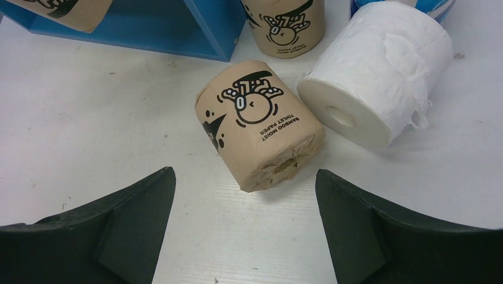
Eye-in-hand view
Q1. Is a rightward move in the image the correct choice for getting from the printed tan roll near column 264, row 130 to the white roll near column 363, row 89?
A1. yes

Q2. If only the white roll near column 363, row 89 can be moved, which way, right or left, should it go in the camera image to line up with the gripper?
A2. left

